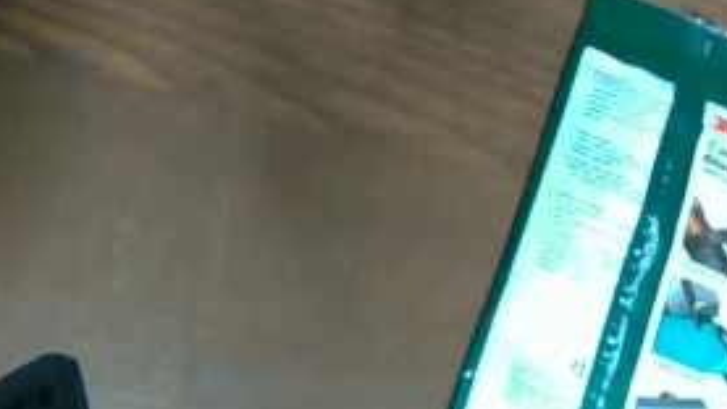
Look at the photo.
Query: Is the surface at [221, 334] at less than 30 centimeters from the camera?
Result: Nope.
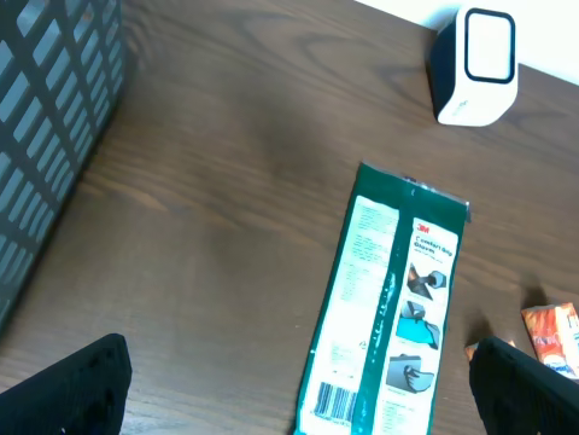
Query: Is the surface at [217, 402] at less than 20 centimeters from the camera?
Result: Nope.
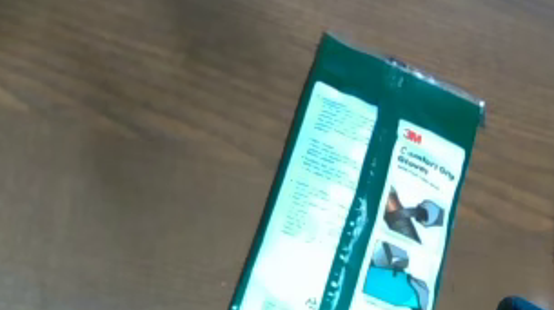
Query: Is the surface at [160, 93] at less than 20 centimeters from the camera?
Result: Nope.
